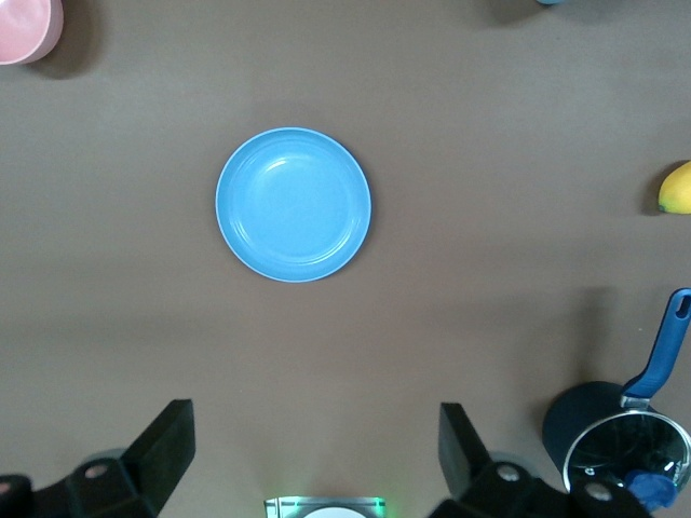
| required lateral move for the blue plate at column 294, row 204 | Left. |
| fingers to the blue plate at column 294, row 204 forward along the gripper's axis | 15.8 inches. |
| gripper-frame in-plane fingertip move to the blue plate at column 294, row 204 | 2.2 inches to the left, 3.5 inches up. |
